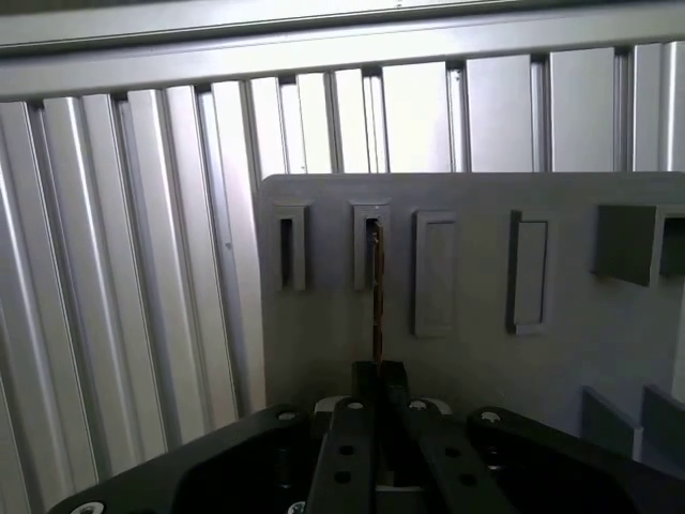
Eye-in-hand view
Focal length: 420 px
How far is the grey holder plate at (471,354) from me, looking through this camera?
A) 20.7 centimetres B) 42.1 centimetres
A
Estimate how far the grey holder plate at (471,354) lies from the surface at (282,220) in the physical scene.
A) 2.9 centimetres B) 5.7 centimetres C) 11.2 centimetres
C
What's the 3D distance the surface at (353,215) to the surface at (602,406)?
A) 14.9 centimetres B) 7.5 centimetres
A
Work out how far the surface at (619,438) is from the camera's viewpoint.
A) 18.8 centimetres B) 27.8 centimetres C) 12.7 centimetres
A
